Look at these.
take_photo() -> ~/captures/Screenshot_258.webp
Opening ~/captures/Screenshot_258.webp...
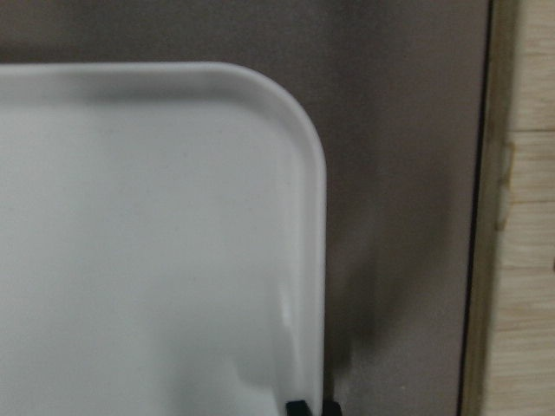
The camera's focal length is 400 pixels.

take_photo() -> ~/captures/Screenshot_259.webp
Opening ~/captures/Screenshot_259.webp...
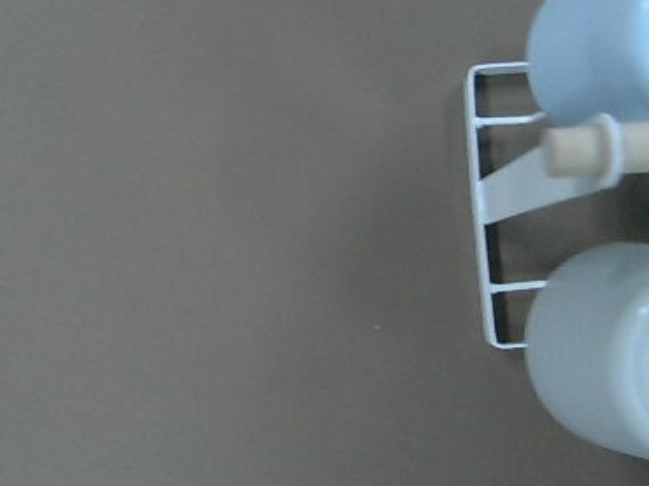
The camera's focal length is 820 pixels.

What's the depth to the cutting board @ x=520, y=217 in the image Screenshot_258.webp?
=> 13.0 cm
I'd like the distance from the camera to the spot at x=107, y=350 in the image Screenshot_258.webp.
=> 14.6 cm
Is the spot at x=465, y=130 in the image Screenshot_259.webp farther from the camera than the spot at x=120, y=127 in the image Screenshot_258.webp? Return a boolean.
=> true
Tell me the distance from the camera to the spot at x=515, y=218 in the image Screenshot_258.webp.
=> 13.0 cm
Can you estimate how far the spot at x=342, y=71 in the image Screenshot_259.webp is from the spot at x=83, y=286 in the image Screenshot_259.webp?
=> 17.9 cm
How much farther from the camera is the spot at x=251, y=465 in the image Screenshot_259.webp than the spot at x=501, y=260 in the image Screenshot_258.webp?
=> 29.5 cm
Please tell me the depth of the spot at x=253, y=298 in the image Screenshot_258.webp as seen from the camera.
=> 14.6 cm
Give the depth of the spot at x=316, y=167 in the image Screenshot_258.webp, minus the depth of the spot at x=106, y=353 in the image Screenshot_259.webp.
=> -29.2 cm
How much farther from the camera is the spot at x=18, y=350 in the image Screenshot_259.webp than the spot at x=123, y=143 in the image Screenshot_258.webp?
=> 29.6 cm
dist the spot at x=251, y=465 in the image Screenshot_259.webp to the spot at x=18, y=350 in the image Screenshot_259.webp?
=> 13.7 cm
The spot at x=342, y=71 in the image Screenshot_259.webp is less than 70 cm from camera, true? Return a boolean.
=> true
